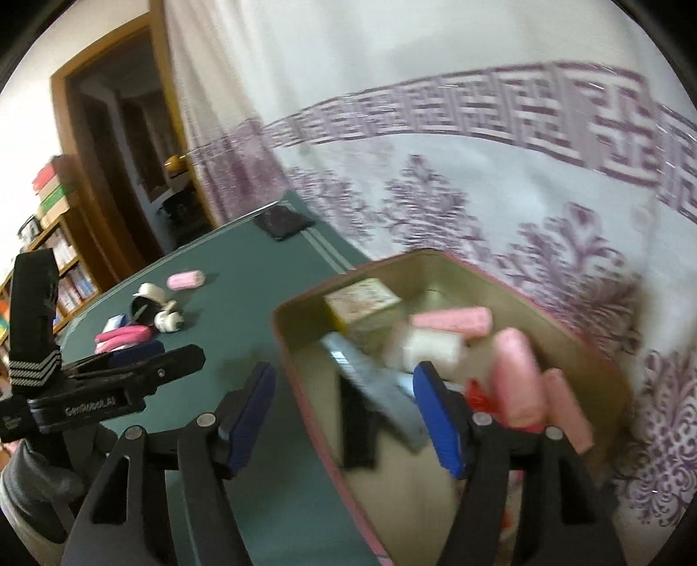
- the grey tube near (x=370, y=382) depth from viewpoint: 18.1 cm
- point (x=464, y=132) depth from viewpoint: 14.9 cm
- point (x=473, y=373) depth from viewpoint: 19.7 cm
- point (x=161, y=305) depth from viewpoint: 36.6 cm
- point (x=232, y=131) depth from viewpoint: 54.3 cm
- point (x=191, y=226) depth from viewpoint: 288.6 cm
